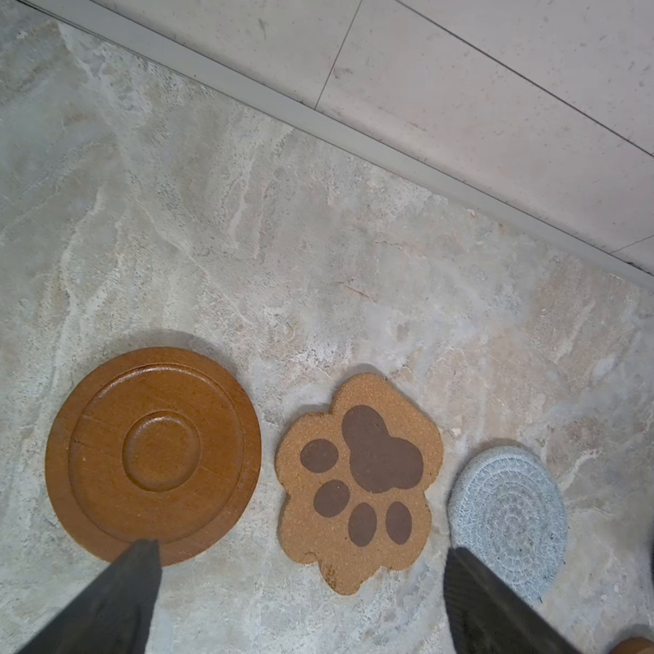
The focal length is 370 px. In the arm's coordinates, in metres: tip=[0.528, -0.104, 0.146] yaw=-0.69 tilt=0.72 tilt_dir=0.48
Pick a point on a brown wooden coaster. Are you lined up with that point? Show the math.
Brown wooden coaster: pixel (155, 443)
Spot straight below the gripper: (236, 475)
Error right in the picture ≈ -0.044 m
Error up in the picture ≈ 0.018 m
Picture right, in the arm's axes = (cos(yaw), sin(yaw)) = (cos(-0.69), sin(-0.69)) = (0.771, -0.637)
Picture up, in the arm's axes = (-sin(yaw), cos(yaw)) = (0.637, 0.771)
Move = error right × picture right + error up × picture up = -0.044 × (0.771, -0.637) + 0.018 × (0.637, 0.771) = (-0.022, 0.042) m
Target = tip + move = (0.528, -0.104) + (-0.022, 0.042) = (0.506, -0.062) m
Length of the move = √((-0.022)² + 0.042²) = 0.047 m
Lined up (within 0.02 m)? 0.047 ≥ 0.02, so no
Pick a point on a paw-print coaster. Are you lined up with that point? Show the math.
Paw-print coaster: pixel (358, 457)
Spot straight below the gripper: (236, 475)
Error right in the picture ≈ 0.080 m
Error up in the picture ≈ 0.007 m
Picture right, in the arm's axes = (cos(yaw), sin(yaw)) = (cos(-0.69), sin(-0.69)) = (0.771, -0.637)
Picture up, in the arm's axes = (-sin(yaw), cos(yaw)) = (0.637, 0.771)
Move = error right × picture right + error up × picture up = 0.080 × (0.771, -0.637) + 0.007 × (0.637, 0.771) = (0.066, -0.046) m
Target = tip + move = (0.528, -0.104) + (0.066, -0.046) = (0.594, -0.150) m
Length of the move = √(0.066² + (-0.046)²) = 0.080 m
Lined up (within 0.02 m)? 0.080 ≥ 0.02, so no
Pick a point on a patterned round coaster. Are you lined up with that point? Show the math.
Patterned round coaster: pixel (507, 519)
Spot straight below the gripper: (236, 475)
Error right in the picture ≈ 0.200 m
Error up in the picture ≈ -0.038 m
Picture right, in the arm's axes = (cos(yaw), sin(yaw)) = (cos(-0.69), sin(-0.69)) = (0.771, -0.637)
Picture up, in the arm's axes = (-sin(yaw), cos(yaw)) = (0.637, 0.771)
Move = error right × picture right + error up × picture up = 0.200 × (0.771, -0.637) + (-0.038) × (0.637, 0.771) = (0.130, -0.157) m
Target = tip + move = (0.528, -0.104) + (0.130, -0.157) = (0.658, -0.261) m
Length of the move = √(0.130² + (-0.157)²) = 0.204 m
Lined up (within 0.02 m)? 0.204 ≥ 0.02, so no
